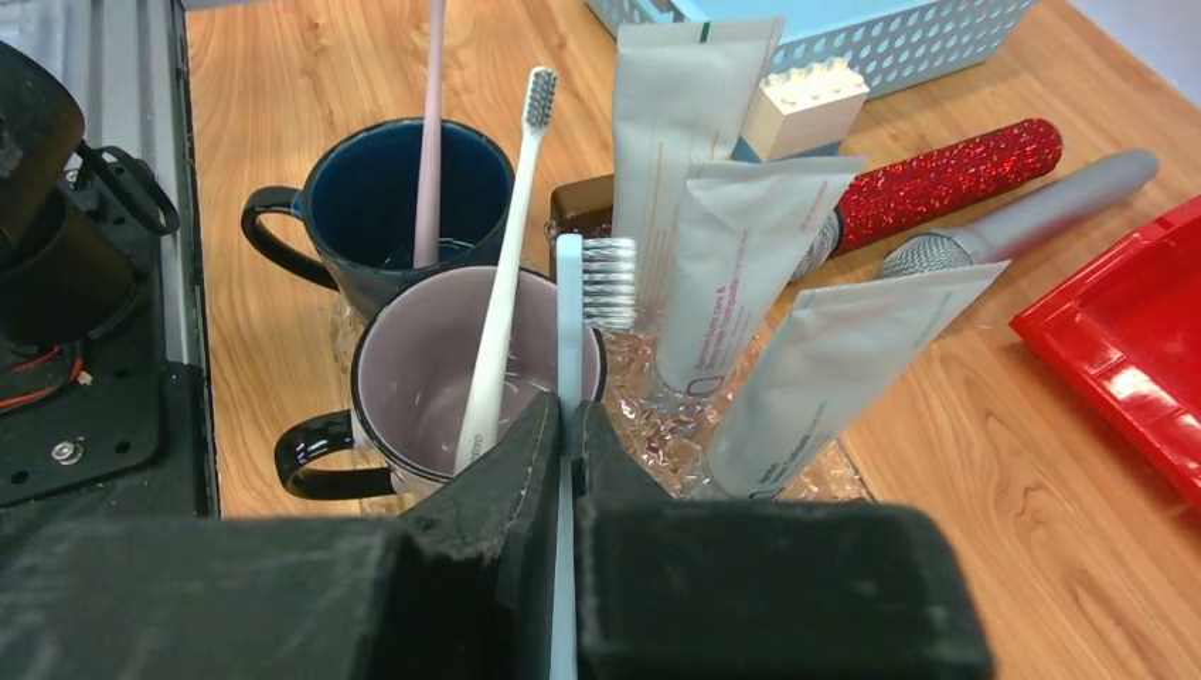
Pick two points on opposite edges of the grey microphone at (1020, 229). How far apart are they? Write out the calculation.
Real size ≈ 2.9 cm
Edge pixels: (1010, 204), (1029, 250)
Size in pixels = sqrt((1029 - 1010)^2 + (250 - 204)^2) = 50 px
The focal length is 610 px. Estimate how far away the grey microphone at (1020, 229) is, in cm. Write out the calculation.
Depth = focal length * real size / size in pixels = 610 * 2.9 / 50 = 35.4 cm
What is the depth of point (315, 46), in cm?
43.8
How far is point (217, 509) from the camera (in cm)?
27.3
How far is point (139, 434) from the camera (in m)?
0.276
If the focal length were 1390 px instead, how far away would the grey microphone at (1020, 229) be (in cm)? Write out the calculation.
Depth = focal length * real size / size in pixels = 1390 * 2.9 / 50 = 80.6 cm
